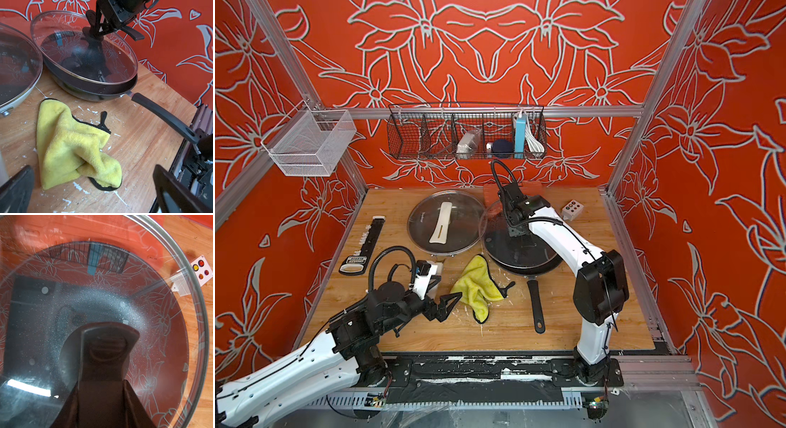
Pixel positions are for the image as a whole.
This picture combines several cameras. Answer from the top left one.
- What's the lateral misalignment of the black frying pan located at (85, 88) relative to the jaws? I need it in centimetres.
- left 1.5 cm
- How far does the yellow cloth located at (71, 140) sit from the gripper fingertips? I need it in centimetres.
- approximately 10.4 cm
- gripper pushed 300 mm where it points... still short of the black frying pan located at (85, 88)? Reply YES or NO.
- NO
